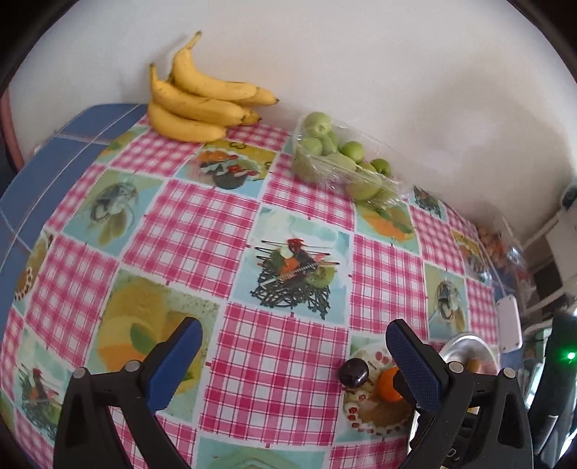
- Where along the depth axis is the surface at x=323, y=241, counting from the camera, in inches? Digits only.
= 10.1
- What distance is the surface at x=294, y=121 from the camera at, in inches? Digits only.
= 13.8
- Which is further into the scene, the surface at x=448, y=271 or the surface at x=424, y=196?
= surface at x=424, y=196
- 30 inches — is the surface at x=286, y=135 closer than that to the camera? Answer yes or no.
= yes
- Range to the surface at x=181, y=312, in inches? Digits only.
= 7.0
- Not the pixel distance, the real one: how far is the surface at x=448, y=271 from the surface at x=323, y=241, in inches? Digits only.
= 9.1
